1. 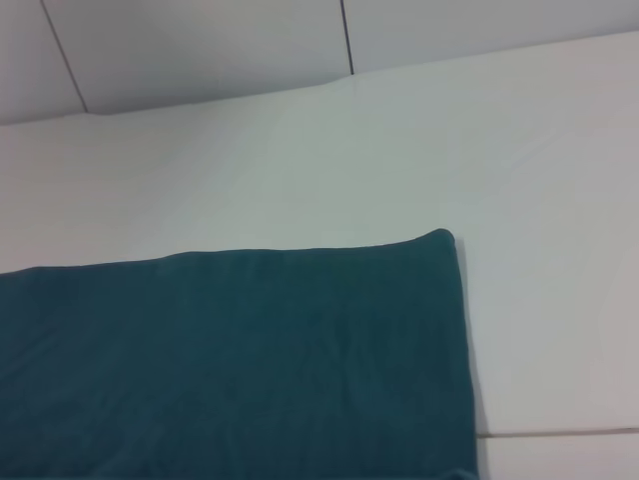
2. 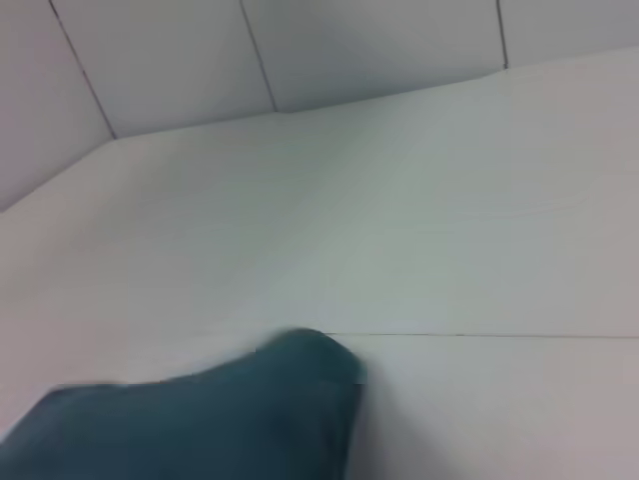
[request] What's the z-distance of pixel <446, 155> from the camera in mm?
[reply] 683 mm.
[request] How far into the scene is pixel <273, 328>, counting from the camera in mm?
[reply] 484 mm.
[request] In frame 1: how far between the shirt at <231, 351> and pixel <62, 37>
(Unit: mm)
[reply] Estimated: 606 mm.
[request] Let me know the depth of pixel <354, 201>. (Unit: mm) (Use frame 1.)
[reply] It's roughly 529 mm from the lens.
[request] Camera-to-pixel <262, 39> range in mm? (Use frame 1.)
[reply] Looks like 772 mm.
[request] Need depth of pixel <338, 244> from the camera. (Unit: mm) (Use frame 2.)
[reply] Roughly 575 mm.
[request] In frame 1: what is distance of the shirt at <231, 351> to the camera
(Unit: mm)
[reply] I'd say 391 mm.
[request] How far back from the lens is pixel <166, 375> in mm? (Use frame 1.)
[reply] About 384 mm from the camera.
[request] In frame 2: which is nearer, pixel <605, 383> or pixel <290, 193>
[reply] pixel <605, 383>
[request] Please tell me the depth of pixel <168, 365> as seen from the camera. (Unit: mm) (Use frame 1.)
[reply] 392 mm, roughly.
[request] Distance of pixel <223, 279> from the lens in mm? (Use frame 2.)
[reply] I'd estimate 581 mm.
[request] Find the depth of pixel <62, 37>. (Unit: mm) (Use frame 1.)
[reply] Close to 804 mm.
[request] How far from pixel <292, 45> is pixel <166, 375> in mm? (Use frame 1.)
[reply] Approximately 517 mm.
